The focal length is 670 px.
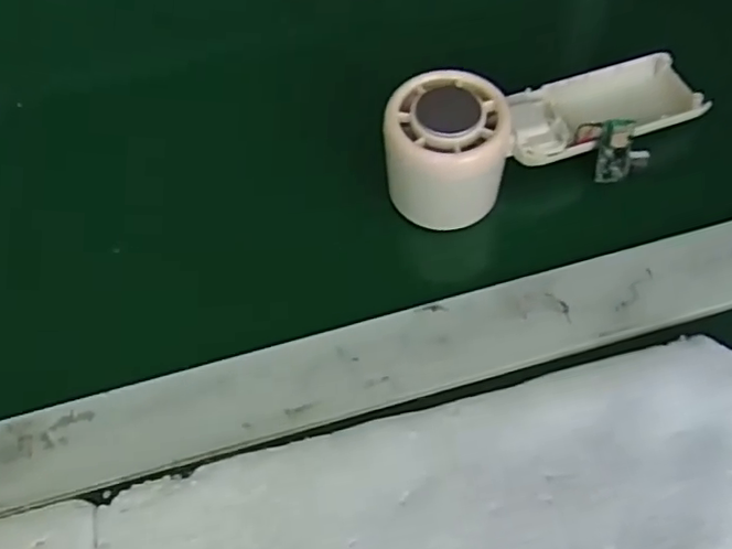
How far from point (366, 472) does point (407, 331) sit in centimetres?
6.8

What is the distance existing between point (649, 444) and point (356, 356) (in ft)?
0.41

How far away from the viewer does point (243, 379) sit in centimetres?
29.7

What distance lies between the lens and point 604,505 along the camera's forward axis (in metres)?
0.25

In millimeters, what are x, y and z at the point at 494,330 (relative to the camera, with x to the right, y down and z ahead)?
(57, 25, 294)

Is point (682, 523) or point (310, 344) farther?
point (310, 344)

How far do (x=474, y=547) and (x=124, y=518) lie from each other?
0.13 meters

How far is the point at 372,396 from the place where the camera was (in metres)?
0.29

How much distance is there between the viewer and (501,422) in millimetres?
267

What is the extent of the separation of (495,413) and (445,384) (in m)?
0.02

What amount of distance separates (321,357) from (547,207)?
145mm

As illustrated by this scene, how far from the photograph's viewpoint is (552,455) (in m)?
0.26

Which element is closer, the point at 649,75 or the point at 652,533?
the point at 652,533

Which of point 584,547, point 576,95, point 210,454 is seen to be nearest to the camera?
point 584,547

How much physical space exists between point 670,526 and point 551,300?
103 mm

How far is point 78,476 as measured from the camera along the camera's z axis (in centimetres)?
28.5

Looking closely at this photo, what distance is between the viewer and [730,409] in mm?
256

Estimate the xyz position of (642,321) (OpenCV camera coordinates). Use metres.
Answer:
(0.122, 0.021, 0.290)

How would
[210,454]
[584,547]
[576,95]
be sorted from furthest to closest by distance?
[576,95] > [210,454] > [584,547]

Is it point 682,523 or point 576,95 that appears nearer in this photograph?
point 682,523

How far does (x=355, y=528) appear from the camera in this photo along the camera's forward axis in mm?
251

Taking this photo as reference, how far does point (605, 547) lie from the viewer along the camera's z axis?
24.1cm

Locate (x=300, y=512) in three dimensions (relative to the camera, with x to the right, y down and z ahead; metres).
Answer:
(-0.025, 0.090, 0.255)
